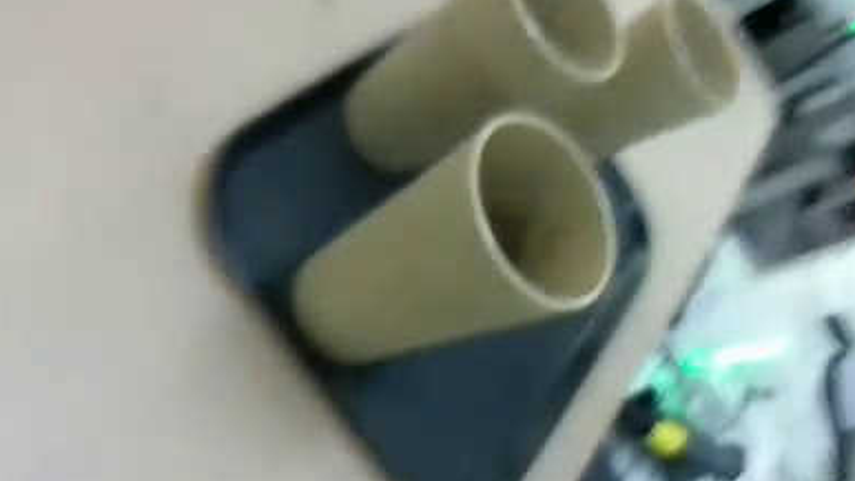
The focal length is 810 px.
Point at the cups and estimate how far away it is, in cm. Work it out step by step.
Location: (461, 247)
Endpoints: (404, 188), (511, 327)
Size in the image = √((511 − 404)² + (327 − 188)²) = 175 px
Physical size ≈ 7.6 cm
Depth = focal length × physical size ÷ size in the image = 810 × 7.6 ÷ 175 = 35.2 cm
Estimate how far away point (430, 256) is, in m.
0.333
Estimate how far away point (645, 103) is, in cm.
51.2
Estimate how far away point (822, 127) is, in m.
2.539
